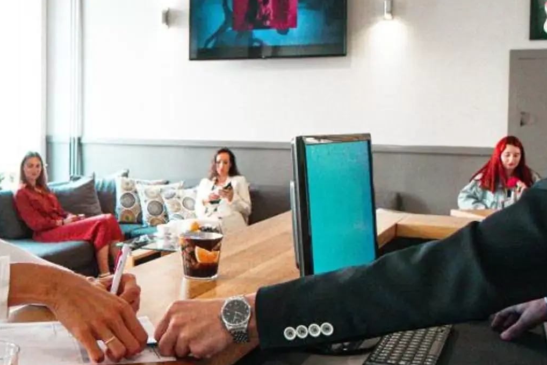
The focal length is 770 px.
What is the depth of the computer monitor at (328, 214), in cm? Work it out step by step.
Edges: (329, 136), (336, 270)
Actual size ~ 29.2 cm
Apparent size = sqrt((336 - 329)**2 + (270 - 136)**2) = 134 px
Distance = focal length * actual size / apparent size = 770 * 29.2 / 134 = 167.8 cm
